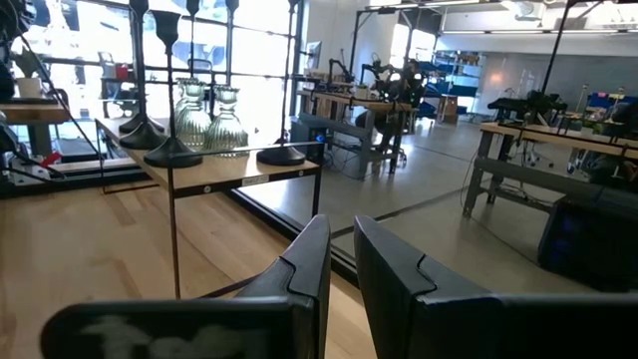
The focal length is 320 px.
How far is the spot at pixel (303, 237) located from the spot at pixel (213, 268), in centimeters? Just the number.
39.4
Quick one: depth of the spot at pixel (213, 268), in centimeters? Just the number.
44.1
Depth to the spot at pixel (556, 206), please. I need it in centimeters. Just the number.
207.4
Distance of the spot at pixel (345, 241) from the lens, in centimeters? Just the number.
228.5
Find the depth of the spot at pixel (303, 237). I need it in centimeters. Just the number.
8.7
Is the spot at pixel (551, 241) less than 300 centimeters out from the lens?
Yes.
